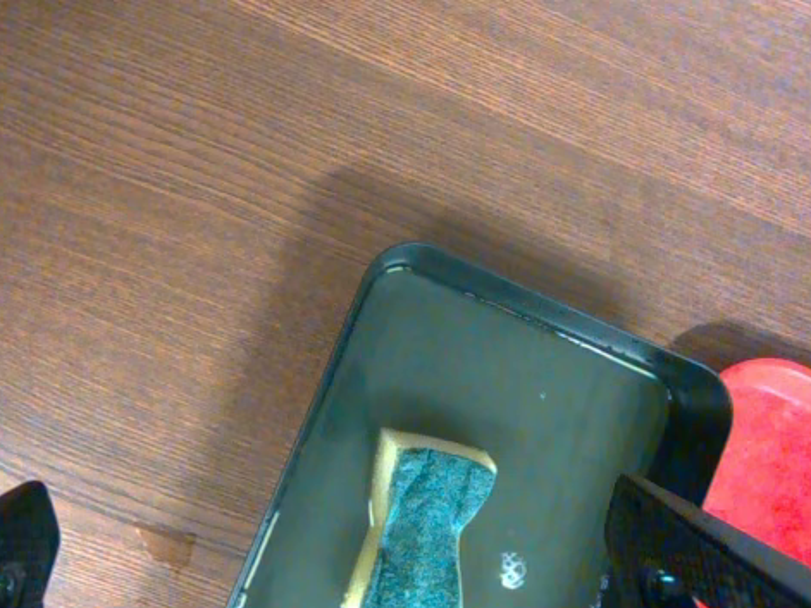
Sideways distance, fingertips to the dark tray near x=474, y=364 in inches?
From here, 2.9 inches to the right.
Current distance from fingertips to the sponge in inches?
I estimate 7.0 inches.
Tell me how much farther the gripper must advance to line up with the dark tray. Report lengths in inches.
About 7.1 inches, forward only.
